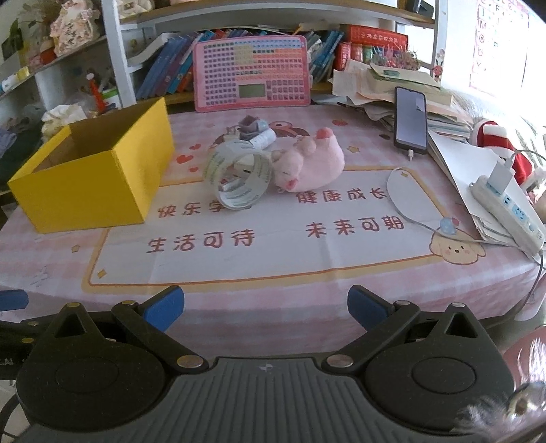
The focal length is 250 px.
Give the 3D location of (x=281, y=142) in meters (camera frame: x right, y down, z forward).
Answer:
(0.034, -0.162, 0.473)

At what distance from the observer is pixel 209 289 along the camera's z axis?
0.25 m

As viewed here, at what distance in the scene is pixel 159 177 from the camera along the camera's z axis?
389 mm

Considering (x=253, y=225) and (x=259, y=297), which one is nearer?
(x=259, y=297)

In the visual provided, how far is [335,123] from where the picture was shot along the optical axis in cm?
54.2

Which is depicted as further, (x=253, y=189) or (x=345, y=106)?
(x=345, y=106)

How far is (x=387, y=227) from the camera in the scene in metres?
0.30

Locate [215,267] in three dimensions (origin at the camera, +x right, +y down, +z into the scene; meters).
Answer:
(-0.052, 0.044, 0.272)

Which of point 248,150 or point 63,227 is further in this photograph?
point 63,227

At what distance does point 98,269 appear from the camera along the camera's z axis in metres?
0.27

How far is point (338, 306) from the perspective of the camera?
234mm

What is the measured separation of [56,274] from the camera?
26.4 cm

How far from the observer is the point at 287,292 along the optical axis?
247 mm

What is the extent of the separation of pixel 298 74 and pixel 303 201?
0.46 meters

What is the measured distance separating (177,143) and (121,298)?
362mm

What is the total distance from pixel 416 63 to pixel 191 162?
738mm

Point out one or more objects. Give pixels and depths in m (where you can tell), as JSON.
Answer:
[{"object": "pink keypad toy", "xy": [253, 73], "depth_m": 0.598}, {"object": "power strip", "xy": [505, 211]}, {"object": "white cable", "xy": [400, 212]}, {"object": "pink plush pig", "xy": [311, 164], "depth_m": 0.320}, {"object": "phone", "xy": [411, 119], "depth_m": 0.430}, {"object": "open yellow cardboard box", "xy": [92, 177], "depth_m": 0.263}]

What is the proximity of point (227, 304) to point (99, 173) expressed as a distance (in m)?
0.22
